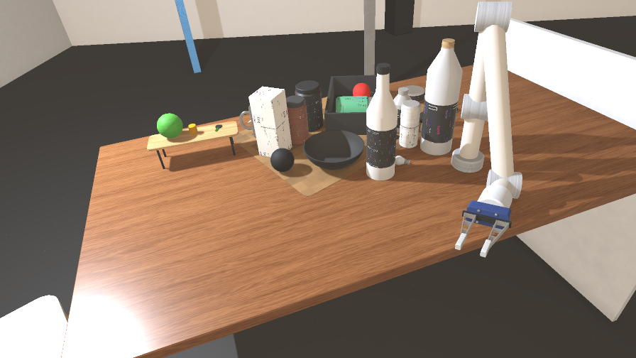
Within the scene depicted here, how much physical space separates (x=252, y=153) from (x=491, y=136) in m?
0.67

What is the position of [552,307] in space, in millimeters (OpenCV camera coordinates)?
(874, 480, 1476)

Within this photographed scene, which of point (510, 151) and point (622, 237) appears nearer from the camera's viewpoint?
point (510, 151)

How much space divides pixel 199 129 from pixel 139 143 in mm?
261

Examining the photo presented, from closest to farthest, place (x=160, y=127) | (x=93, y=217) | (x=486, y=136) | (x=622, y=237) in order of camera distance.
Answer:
1. (x=93, y=217)
2. (x=160, y=127)
3. (x=486, y=136)
4. (x=622, y=237)

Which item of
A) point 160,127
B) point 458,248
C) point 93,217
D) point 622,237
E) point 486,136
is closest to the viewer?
point 458,248

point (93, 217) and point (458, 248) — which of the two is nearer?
point (458, 248)

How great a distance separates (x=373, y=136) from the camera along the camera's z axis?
986mm

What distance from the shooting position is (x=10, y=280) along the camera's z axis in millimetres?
1776

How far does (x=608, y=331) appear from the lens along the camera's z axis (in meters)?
1.39

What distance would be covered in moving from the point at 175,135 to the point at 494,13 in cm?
87.2

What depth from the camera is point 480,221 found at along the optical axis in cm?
82.9

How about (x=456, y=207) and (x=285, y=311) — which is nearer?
(x=285, y=311)

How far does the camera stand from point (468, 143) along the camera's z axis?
1021 millimetres

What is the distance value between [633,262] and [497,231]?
0.85 m

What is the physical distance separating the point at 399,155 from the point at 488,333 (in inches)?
31.03

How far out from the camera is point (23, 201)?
2.26 metres

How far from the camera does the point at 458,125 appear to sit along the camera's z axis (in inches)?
49.57

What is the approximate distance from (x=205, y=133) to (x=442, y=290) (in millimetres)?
1084

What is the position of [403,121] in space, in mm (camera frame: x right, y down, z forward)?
(242, -164, 1123)

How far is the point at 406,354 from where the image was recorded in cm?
137.2

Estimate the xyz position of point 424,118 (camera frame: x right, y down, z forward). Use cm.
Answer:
(29.6, -16.6, 110.0)

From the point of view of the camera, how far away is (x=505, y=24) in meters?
0.85
